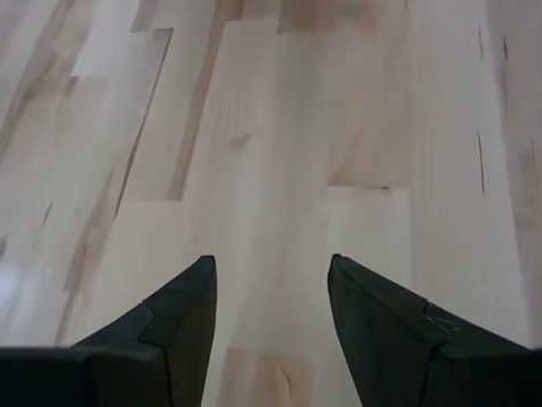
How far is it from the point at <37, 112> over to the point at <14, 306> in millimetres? 160 millimeters
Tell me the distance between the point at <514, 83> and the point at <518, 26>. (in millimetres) 43 millimeters
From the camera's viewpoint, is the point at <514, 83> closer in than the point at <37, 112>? Yes
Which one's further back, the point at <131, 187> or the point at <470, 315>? The point at <131, 187>
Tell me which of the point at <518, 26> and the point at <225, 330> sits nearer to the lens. The point at <225, 330>
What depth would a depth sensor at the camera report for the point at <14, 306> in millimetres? 215 millimeters
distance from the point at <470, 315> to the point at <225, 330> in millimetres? 115 millimeters
